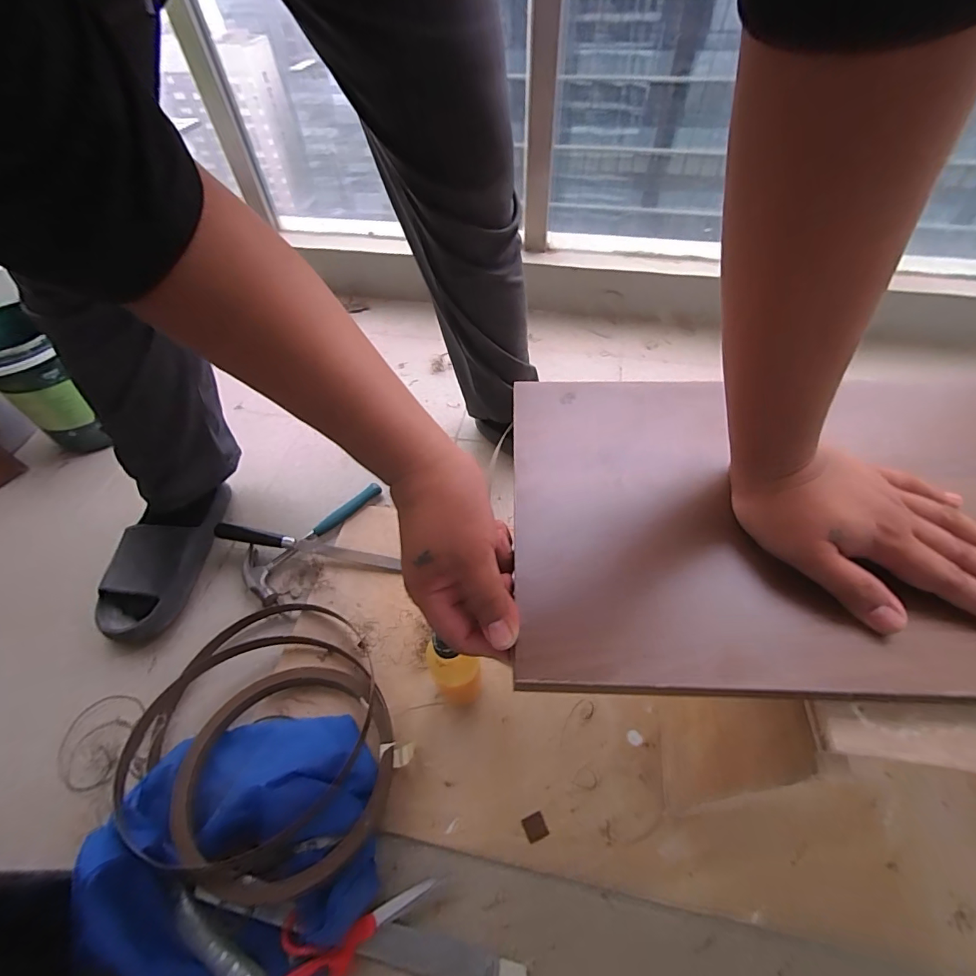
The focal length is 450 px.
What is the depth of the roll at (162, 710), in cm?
51.1
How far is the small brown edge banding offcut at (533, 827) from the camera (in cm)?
49.0
